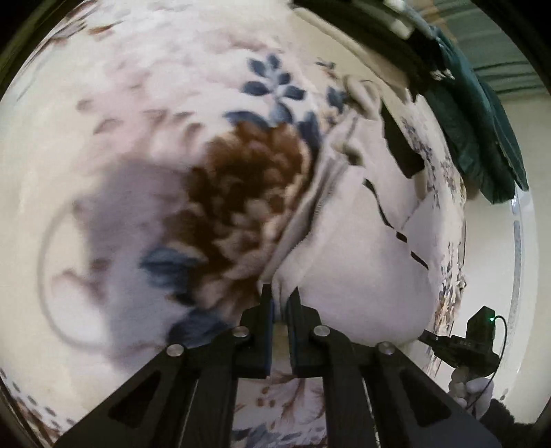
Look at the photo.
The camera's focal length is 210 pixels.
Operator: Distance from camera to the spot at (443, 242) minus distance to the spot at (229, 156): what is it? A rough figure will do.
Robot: 269mm.
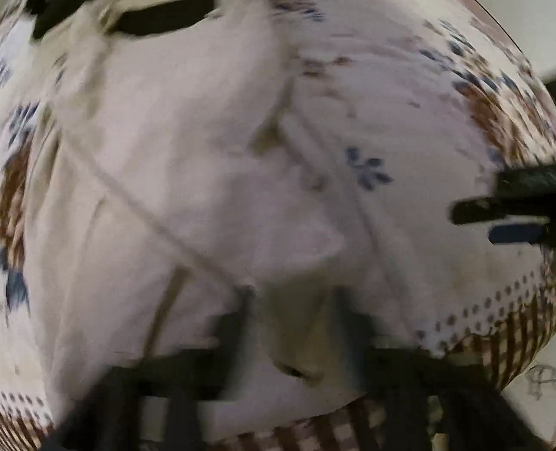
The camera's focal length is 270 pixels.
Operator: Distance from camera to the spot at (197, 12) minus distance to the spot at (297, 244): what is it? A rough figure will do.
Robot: 50mm.
